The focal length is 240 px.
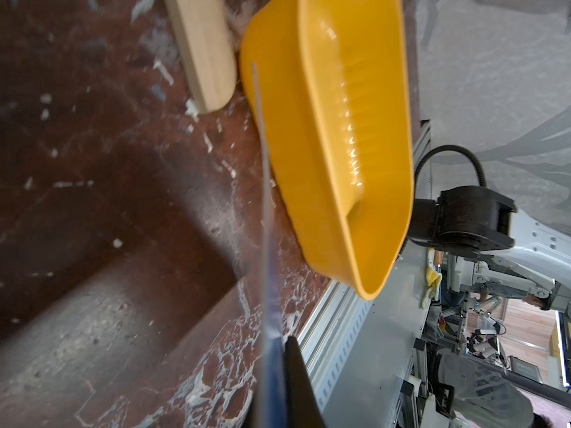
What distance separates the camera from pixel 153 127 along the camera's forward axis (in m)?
0.129

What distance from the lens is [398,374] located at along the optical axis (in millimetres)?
592

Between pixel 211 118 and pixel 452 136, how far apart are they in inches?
25.34

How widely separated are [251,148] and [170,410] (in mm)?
173

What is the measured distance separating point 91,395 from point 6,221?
88 mm

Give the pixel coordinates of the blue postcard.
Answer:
(270, 259)

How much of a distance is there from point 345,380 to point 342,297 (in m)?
0.127

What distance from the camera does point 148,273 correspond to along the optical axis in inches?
5.25

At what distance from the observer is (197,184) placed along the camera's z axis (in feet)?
0.495

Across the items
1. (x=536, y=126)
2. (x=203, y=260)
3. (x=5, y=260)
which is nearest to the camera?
(x=5, y=260)

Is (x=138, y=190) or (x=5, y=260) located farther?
(x=138, y=190)

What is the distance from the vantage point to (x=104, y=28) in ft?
0.359

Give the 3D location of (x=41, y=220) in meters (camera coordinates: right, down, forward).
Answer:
(-0.103, 0.002, 0.100)

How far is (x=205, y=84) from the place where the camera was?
13.8 centimetres

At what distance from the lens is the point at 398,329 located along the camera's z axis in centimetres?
55.0

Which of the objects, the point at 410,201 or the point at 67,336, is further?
the point at 410,201

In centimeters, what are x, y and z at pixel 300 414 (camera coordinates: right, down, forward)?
(0.4, 4.7, 6.0)

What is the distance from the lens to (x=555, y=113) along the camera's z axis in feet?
1.540
